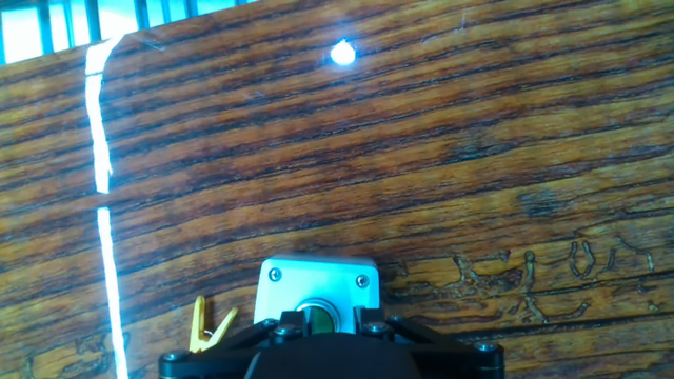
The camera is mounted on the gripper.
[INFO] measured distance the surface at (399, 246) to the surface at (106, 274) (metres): 0.22
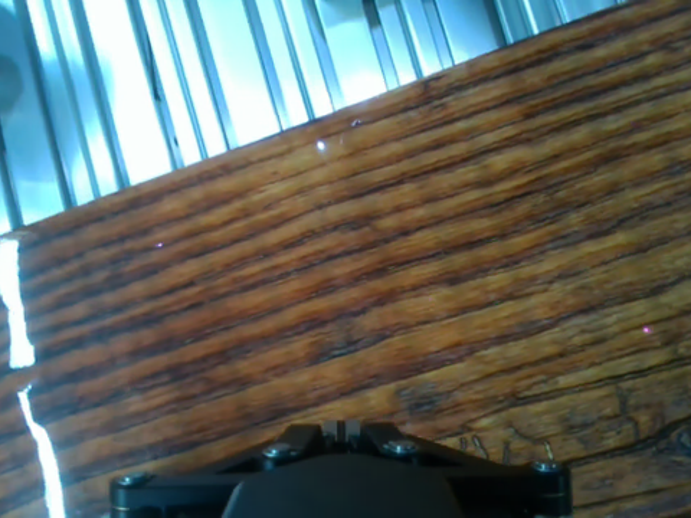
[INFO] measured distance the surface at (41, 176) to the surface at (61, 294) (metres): 0.09
